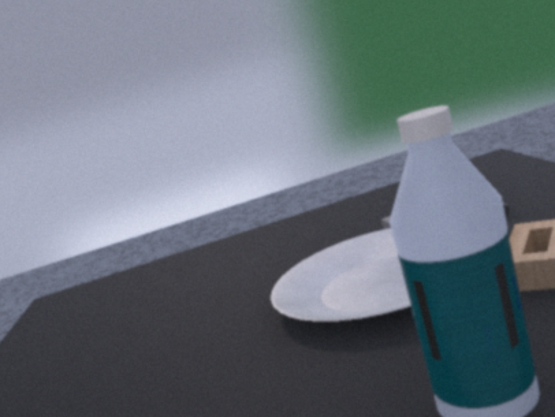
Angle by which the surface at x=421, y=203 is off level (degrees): 61°
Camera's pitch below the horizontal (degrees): 13°
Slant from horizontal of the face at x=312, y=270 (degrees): 22°
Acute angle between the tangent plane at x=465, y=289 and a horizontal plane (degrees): 90°
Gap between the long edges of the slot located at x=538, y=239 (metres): 0.02 metres
